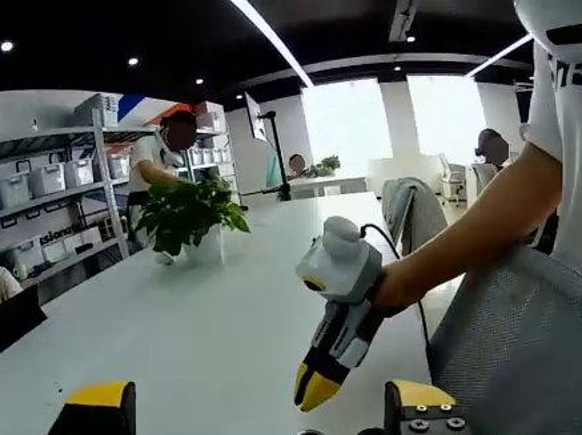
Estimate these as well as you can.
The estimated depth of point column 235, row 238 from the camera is 3.9 ft.
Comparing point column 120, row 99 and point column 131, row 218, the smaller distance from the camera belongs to point column 131, row 218.
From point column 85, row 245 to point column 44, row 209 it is 2.3 ft.
